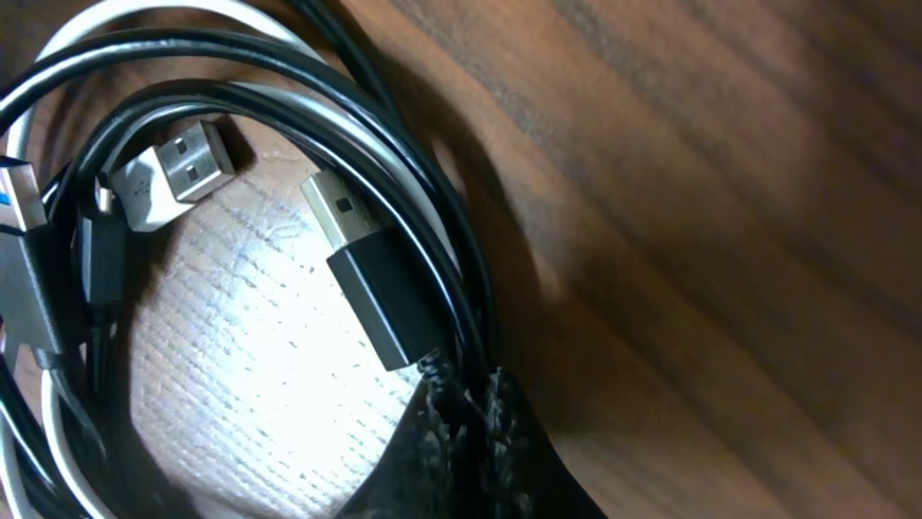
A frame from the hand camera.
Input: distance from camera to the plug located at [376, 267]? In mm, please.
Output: 86
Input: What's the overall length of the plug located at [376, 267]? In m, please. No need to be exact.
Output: 0.04
